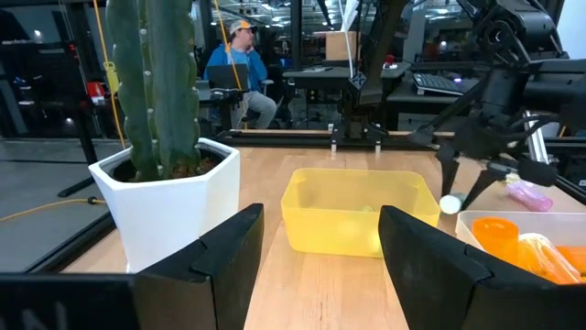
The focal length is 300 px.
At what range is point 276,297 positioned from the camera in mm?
314

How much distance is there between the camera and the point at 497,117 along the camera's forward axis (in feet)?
1.22

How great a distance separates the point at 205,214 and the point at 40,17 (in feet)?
14.21

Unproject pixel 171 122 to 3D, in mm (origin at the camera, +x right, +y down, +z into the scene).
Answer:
(-115, -42, 274)

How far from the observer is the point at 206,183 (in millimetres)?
268

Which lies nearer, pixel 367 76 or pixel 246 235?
pixel 246 235

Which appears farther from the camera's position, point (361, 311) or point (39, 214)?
point (39, 214)

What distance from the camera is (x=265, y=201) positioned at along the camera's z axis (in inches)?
20.20

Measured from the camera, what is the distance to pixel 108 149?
3257 mm

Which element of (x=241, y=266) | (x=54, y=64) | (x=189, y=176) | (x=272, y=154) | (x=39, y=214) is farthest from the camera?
(x=39, y=214)

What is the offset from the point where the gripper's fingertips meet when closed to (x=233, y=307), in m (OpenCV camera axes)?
(-0.026, 0.016, -0.035)

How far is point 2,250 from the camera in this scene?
176.9 cm

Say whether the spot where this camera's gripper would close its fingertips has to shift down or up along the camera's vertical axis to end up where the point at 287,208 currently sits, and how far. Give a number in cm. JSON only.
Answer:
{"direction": "down", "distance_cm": 2.9}

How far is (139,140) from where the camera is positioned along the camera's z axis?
0.28m

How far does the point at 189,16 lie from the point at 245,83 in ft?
7.46

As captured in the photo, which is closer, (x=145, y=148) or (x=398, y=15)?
(x=145, y=148)

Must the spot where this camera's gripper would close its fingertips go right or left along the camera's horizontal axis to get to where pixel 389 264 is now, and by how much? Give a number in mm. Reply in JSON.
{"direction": "right", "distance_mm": 20}

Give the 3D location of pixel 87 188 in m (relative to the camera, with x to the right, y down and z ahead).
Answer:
(-1.841, 0.178, 2.595)

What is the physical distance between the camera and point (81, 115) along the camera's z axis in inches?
96.34

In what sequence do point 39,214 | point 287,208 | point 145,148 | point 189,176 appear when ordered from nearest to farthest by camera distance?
point 145,148, point 189,176, point 287,208, point 39,214

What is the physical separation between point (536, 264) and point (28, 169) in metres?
4.03

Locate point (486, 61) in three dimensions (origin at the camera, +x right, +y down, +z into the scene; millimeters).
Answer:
(258, -143, 396)

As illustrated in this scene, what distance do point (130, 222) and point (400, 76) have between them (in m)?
1.28

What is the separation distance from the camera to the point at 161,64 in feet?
0.80

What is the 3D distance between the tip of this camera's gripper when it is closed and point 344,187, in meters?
0.36

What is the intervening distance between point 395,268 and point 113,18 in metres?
0.26

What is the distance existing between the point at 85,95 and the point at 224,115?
1.00m
